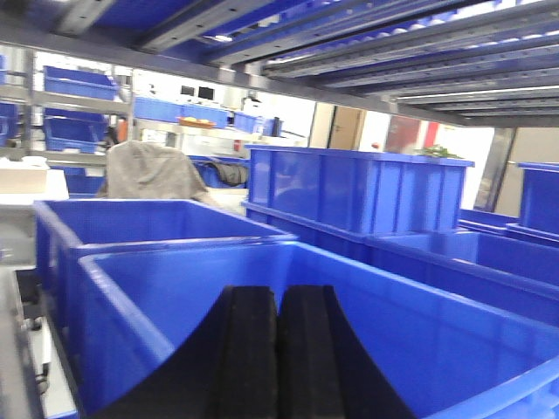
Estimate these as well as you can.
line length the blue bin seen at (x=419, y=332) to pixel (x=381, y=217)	0.370 metres
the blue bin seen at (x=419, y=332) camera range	0.458 metres
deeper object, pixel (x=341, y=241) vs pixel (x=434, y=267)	pixel (x=341, y=241)
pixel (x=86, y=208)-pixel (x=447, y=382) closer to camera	pixel (x=447, y=382)
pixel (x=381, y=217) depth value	0.811 metres
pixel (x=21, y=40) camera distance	0.727 metres
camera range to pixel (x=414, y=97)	1.199 metres
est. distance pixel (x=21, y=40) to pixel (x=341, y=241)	0.660 metres
